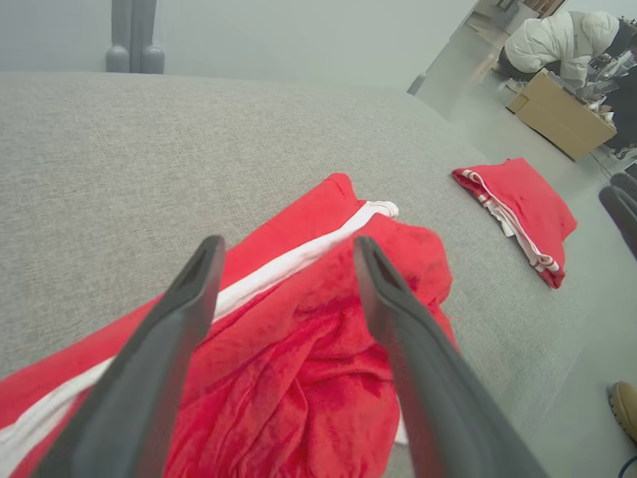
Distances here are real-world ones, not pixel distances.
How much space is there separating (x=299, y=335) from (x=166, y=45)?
25.05 inches

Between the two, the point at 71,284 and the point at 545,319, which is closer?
the point at 71,284

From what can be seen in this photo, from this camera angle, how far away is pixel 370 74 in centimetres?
100.8

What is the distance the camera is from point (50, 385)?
13.3cm

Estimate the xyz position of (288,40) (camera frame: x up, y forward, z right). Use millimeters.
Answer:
(459, 724, -67)

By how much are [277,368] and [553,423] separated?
0.890m

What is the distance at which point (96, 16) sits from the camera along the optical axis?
45.6 cm

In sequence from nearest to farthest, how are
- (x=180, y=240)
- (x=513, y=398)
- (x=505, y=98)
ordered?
(x=180, y=240) → (x=513, y=398) → (x=505, y=98)

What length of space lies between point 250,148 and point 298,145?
58 millimetres

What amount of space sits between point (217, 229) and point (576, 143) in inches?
106.86

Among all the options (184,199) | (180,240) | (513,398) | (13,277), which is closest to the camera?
(13,277)

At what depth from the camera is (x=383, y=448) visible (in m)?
0.179

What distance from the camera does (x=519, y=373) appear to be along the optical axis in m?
0.321

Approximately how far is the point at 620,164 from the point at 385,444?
3463 mm

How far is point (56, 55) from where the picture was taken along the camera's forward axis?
0.461m

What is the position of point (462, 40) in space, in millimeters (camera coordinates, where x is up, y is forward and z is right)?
(1837, 3041, 1321)

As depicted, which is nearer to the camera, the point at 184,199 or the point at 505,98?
the point at 184,199

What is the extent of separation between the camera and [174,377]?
6.7 cm

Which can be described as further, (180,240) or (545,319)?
(545,319)

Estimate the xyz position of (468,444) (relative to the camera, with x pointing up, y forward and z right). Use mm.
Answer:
(-34, 56, 25)

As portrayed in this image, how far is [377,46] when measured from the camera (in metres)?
0.914

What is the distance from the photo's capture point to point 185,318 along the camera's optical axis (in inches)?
2.86

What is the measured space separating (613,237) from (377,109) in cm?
188.6
